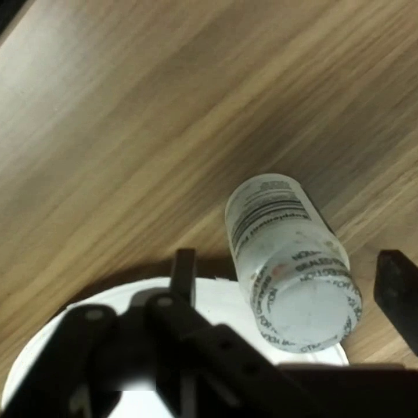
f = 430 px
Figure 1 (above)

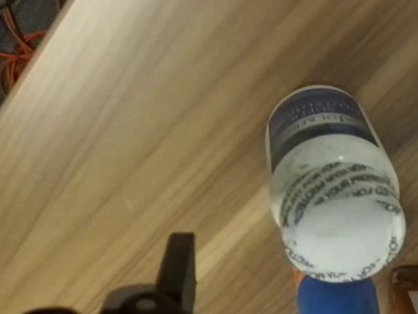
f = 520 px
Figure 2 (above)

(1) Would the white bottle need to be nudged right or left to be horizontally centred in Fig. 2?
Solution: left
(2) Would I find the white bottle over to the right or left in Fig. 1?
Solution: right
